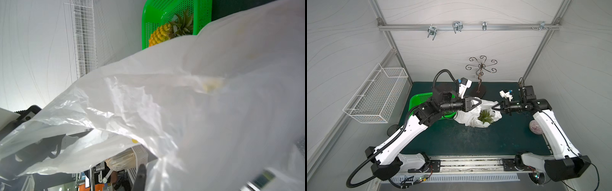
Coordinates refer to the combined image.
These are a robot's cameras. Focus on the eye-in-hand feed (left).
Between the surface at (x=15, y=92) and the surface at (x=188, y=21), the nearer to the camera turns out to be the surface at (x=188, y=21).
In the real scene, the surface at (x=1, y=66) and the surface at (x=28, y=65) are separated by 9.9 cm, point to point.
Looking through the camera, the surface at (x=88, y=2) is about 61.1 cm away.
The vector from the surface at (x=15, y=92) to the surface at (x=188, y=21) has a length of 82.8 cm.
